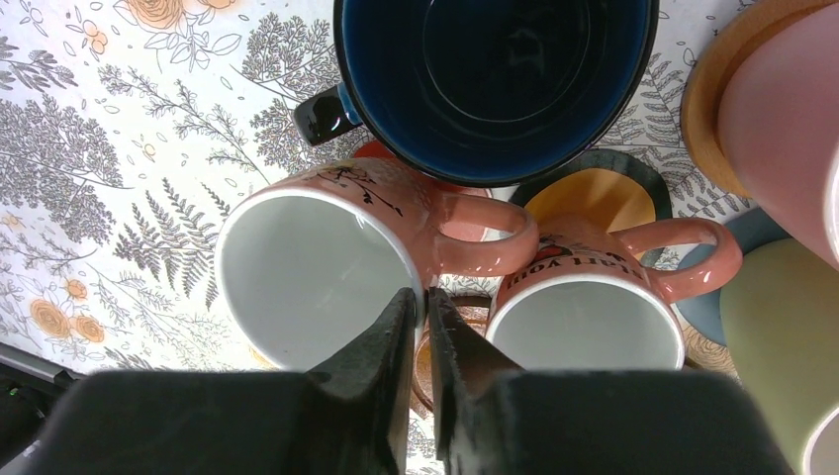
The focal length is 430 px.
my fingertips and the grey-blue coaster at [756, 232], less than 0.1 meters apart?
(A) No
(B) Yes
A

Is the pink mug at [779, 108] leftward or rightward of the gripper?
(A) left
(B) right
B

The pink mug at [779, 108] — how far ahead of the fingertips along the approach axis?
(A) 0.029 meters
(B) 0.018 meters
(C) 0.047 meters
A

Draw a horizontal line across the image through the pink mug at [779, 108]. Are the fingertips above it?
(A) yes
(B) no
B

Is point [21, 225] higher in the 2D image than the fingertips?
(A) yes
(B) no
A

